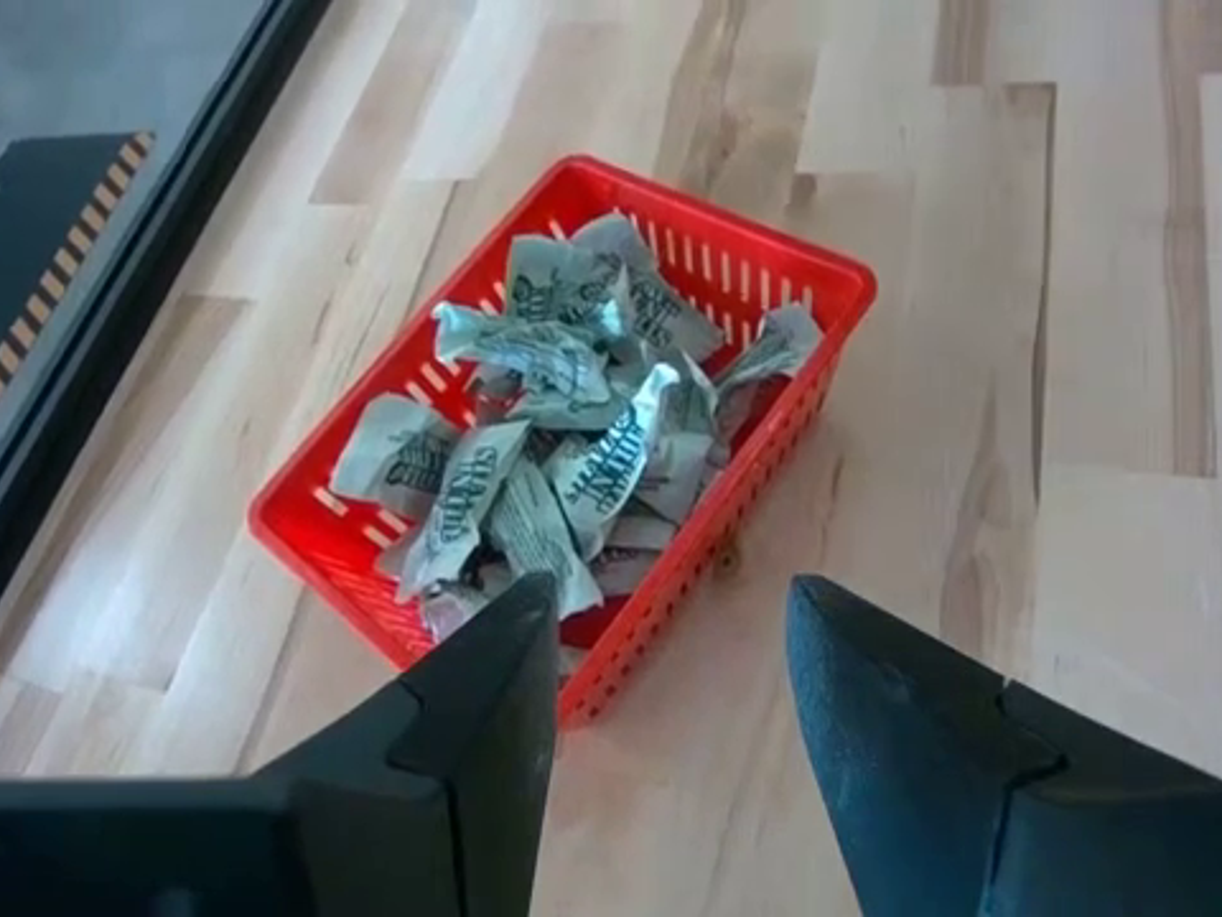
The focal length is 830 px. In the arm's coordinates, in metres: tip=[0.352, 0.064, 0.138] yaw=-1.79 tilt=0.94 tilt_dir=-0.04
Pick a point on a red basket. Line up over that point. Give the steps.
Red basket: pixel (737, 266)
Where the gripper would land: (759, 799)
Gap right in the picture ≈ 0.013 m (as if seen from straight overhead; perspective puts the point's pixel left of the landing spot)
Gap up in the picture ≈ 0.135 m
Picture right, in the arm's axes = (cos(yaw), sin(yaw)) = (cos(-1.79), sin(-1.79)) = (-0.217, -0.976)
Picture up, in the arm's axes = (-sin(yaw), cos(yaw)) = (0.976, -0.217)
Move = gap right × picture right + gap up × picture up = 0.013 × (-0.217, -0.976) + 0.135 × (0.976, -0.217) = (0.129, -0.042) m
Target = tip + move = (0.352, 0.064) + (0.129, -0.042) = (0.481, 0.022) m
Length of the move = √(0.129² + (-0.042)²) = 0.136 m
Already lined up (within 0.02 m)? 0.136 ≥ 0.02, so no
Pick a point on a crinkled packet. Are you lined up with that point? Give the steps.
Crinkled packet: pixel (393, 462)
Where the gripper would land: (759, 799)
Gap right in the picture ≈ -0.090 m
Gap up in the picture ≈ 0.086 m
Picture right, in the arm's axes = (cos(yaw), sin(yaw)) = (cos(-1.79), sin(-1.79)) = (-0.217, -0.976)
Picture up, in the arm's axes = (-sin(yaw), cos(yaw)) = (0.976, -0.217)
Move = gap right × picture right + gap up × picture up = -0.090 × (-0.217, -0.976) + 0.086 × (0.976, -0.217) = (0.103, 0.069) m
Target = tip + move = (0.352, 0.064) + (0.103, 0.069) = (0.455, 0.133) m
Length of the move = √(0.103² + 0.069²) = 0.124 m
Lined up (within 0.02 m)? 0.124 ≥ 0.02, so no
